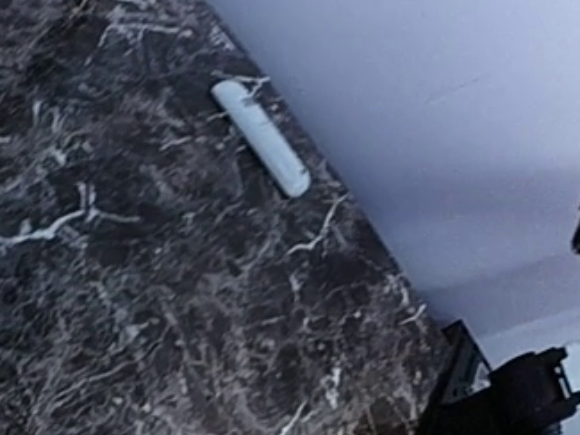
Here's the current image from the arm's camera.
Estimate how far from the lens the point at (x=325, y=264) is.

Its depth is about 618 millimeters.

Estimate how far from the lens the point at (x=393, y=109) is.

Its depth is about 780 millimeters.

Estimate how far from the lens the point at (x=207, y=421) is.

Its depth is about 393 millimeters.

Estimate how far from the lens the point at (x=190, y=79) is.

Its depth is about 612 millimeters.

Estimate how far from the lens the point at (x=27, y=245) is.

Its depth is about 355 millimeters.

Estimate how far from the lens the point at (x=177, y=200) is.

Its depth is about 492 millimeters.

